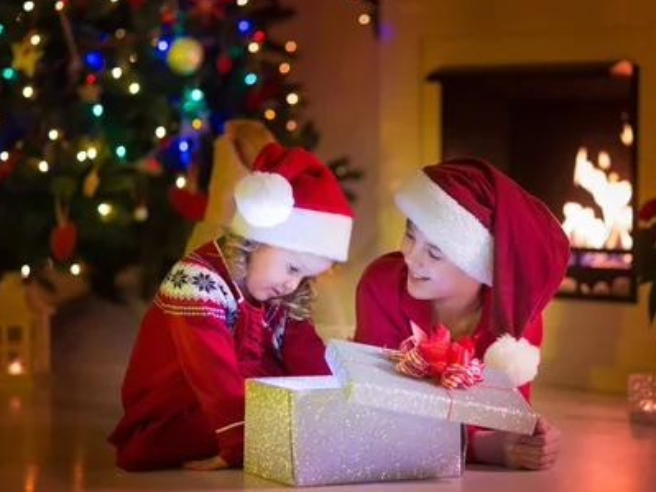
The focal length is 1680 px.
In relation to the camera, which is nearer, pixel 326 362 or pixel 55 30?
pixel 326 362

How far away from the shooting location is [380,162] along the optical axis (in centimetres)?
618

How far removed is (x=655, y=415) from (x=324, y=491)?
62.8 inches

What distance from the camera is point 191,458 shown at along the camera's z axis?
12.4ft

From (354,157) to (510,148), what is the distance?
103 cm

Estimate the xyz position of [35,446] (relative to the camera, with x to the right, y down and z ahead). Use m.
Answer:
(-0.74, 0.50, 4.25)

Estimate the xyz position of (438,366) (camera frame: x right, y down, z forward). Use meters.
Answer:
(0.22, 0.24, 3.38)

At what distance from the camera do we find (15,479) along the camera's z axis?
3743 millimetres

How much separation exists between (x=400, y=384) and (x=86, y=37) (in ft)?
8.92

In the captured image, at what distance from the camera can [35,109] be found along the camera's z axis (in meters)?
5.59

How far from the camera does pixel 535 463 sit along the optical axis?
3.74 m

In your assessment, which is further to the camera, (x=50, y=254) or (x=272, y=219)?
(x=50, y=254)

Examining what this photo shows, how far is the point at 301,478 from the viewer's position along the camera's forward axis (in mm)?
3440

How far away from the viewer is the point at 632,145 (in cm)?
559

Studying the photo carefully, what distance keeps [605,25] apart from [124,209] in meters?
1.75

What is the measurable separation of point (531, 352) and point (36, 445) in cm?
141

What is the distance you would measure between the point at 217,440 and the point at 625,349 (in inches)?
88.3

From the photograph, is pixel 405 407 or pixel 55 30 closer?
pixel 405 407

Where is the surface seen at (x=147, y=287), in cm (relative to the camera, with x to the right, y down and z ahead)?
(-63, 14, 589)

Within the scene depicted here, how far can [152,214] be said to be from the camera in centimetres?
580

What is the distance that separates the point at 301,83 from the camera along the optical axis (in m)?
6.84
